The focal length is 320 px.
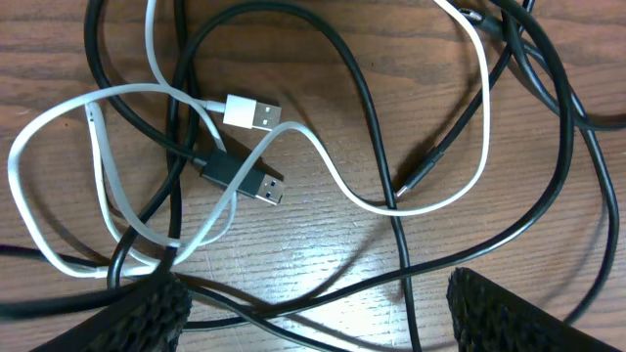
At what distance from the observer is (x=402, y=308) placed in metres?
0.187

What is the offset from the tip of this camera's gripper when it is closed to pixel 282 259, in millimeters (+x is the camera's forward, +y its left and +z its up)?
(76, 17, -11)

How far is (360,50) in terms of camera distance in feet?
0.507

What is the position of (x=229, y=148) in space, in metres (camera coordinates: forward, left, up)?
(0.156, 0.042, 0.014)

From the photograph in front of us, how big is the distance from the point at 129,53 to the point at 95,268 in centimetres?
10.5

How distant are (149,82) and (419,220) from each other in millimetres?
154

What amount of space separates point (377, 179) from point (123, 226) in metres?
0.130

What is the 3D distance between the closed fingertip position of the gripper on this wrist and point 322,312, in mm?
95

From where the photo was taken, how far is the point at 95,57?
0.137 m

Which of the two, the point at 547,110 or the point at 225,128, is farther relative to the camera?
the point at 547,110

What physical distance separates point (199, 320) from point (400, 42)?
0.588 feet

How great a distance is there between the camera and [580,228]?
0.193 meters

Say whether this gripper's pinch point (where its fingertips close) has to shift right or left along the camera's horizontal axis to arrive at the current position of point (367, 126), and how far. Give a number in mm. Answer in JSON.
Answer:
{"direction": "right", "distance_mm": 27}

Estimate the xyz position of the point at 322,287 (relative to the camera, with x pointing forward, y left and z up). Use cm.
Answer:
(17.7, -0.4, -6.2)

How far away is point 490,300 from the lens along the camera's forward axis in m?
0.074

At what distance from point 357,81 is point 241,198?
0.082 metres

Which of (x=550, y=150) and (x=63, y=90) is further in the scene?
(x=550, y=150)

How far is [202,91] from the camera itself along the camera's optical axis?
0.149 meters

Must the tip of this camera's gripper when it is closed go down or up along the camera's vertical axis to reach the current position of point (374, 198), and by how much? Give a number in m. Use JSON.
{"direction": "up", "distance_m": 0.022}

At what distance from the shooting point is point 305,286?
6.92 inches

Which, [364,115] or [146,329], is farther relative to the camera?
[364,115]

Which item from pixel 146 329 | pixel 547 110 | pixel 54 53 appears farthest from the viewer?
pixel 547 110

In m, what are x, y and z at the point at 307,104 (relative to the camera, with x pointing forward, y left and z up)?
(0.156, 0.004, 0.036)

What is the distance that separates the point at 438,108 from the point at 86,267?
0.641ft

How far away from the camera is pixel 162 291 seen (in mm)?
82

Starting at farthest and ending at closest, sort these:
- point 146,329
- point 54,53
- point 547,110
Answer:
point 547,110, point 54,53, point 146,329

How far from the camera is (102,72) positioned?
0.453ft
